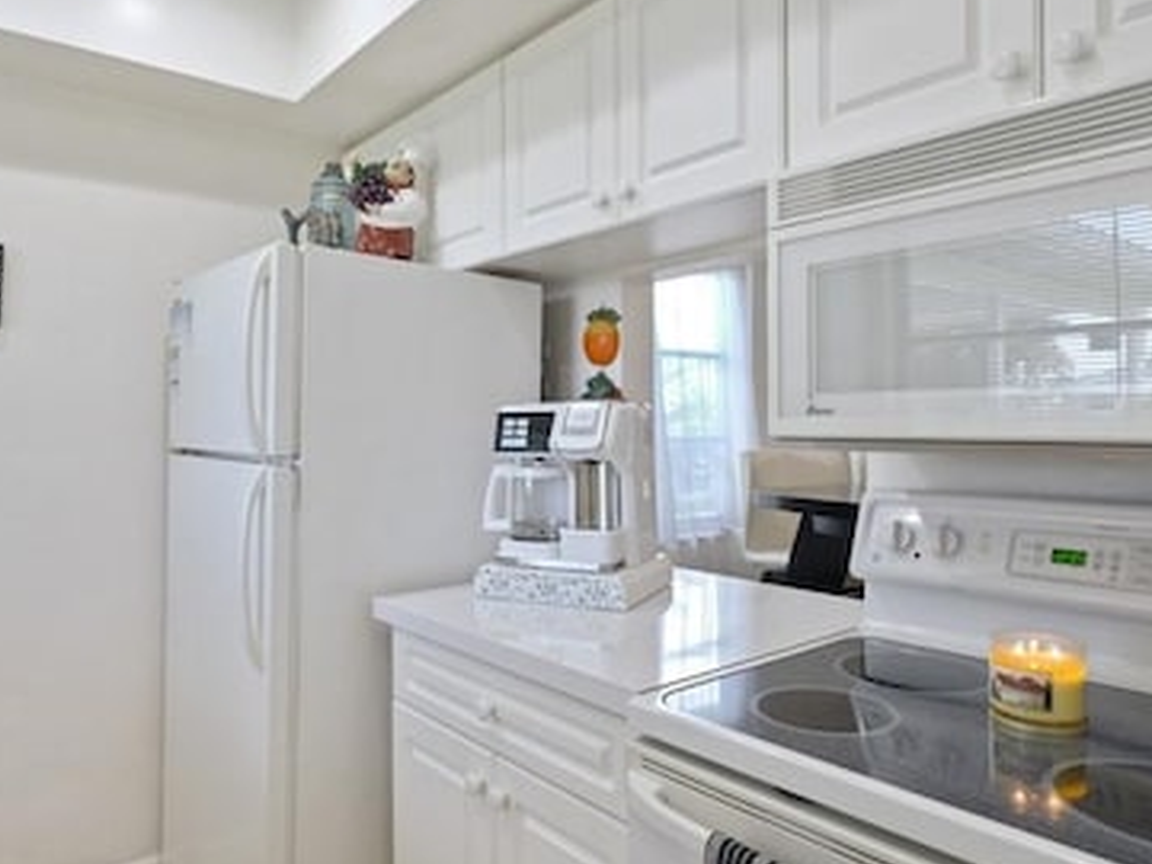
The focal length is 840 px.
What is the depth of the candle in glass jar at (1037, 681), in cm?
103.4
